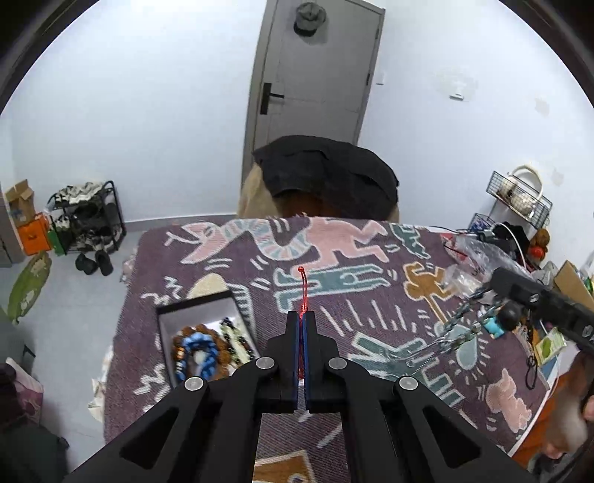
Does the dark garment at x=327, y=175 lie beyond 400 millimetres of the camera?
yes
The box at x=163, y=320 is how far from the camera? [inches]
Estimated at 9.4 inches.
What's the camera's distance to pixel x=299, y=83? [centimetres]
About 123.9 centimetres.
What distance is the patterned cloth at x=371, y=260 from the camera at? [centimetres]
About 47.4 centimetres from the camera.
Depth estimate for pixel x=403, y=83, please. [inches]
Somewhere near 40.8 inches.
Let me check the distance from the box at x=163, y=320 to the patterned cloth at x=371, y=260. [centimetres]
40.5 centimetres or so.
